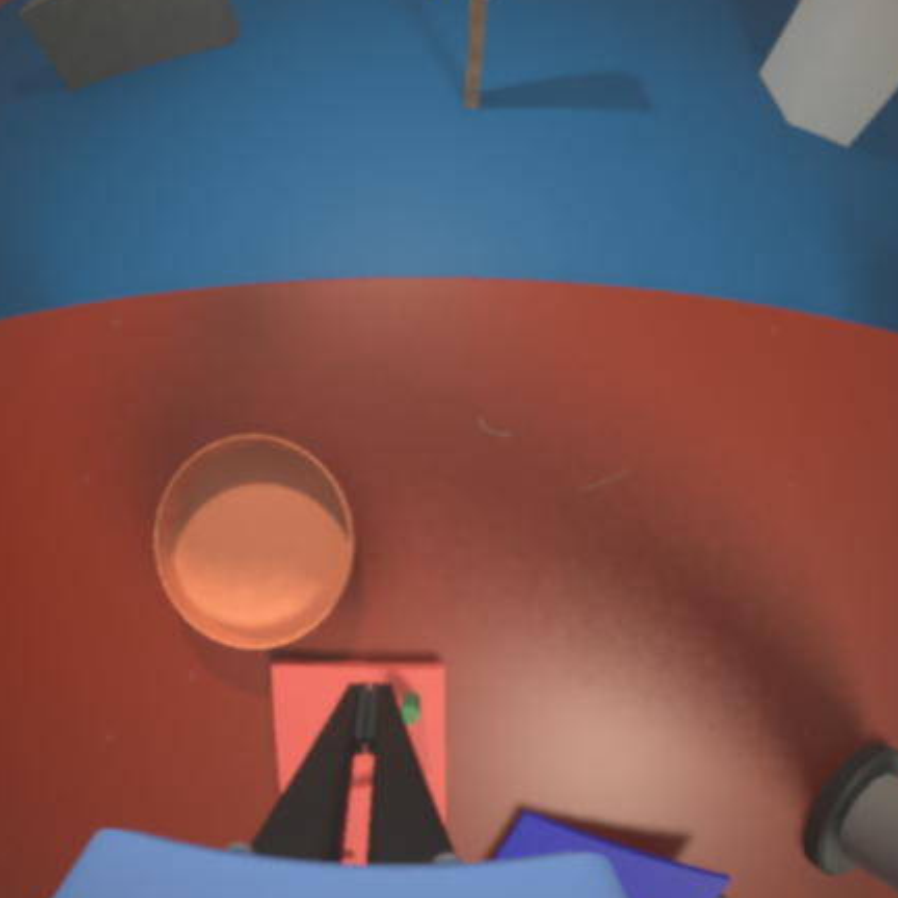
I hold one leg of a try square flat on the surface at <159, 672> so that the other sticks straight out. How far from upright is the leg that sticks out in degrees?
0°
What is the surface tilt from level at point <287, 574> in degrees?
0°
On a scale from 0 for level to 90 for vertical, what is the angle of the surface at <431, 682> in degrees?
0°
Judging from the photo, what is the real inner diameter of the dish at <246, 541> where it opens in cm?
9 centimetres
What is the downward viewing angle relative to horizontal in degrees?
78°
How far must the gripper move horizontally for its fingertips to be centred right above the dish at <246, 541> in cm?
8 centimetres
